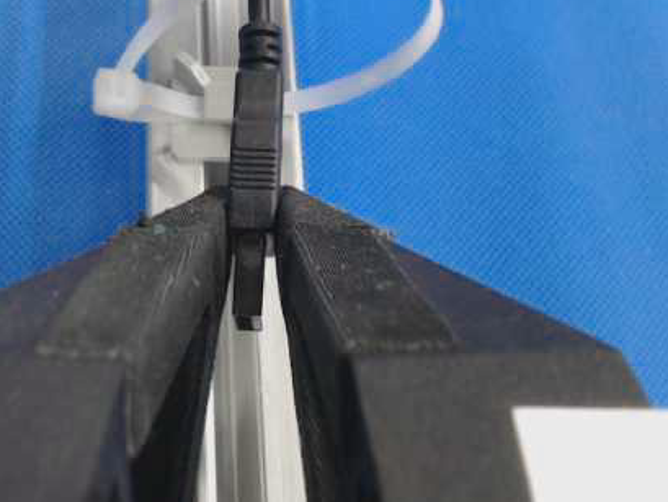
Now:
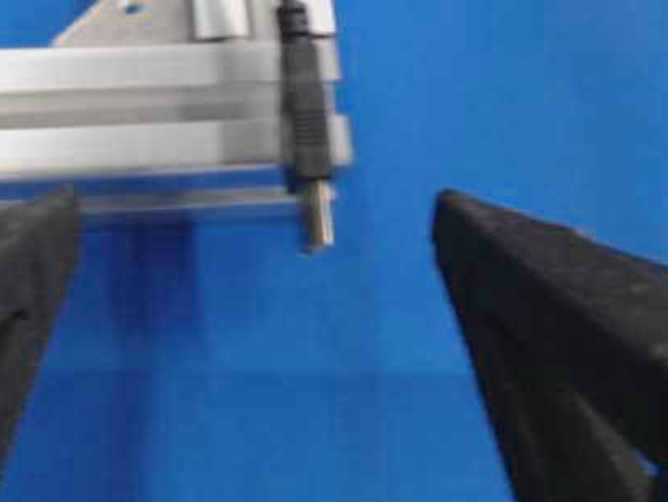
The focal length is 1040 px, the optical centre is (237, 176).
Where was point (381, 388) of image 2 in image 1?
out of view
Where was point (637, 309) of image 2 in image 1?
on the gripper
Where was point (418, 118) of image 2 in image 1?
out of view
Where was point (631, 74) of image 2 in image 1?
out of view
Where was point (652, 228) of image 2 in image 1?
out of view
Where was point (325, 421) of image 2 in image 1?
out of view
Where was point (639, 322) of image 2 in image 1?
on the gripper
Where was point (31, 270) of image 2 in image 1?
on the gripper
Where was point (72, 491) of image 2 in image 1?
out of view
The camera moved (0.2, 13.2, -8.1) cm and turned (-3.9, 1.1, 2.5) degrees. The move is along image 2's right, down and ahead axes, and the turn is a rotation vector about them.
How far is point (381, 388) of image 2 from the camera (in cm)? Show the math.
Same point in image 1: out of view, so can't triangulate
Depth by eye ≈ 22.2 cm
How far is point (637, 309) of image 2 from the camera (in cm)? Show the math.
Same point in image 1: it moves with the camera, so can't triangulate
Depth by eye ≈ 9.6 cm
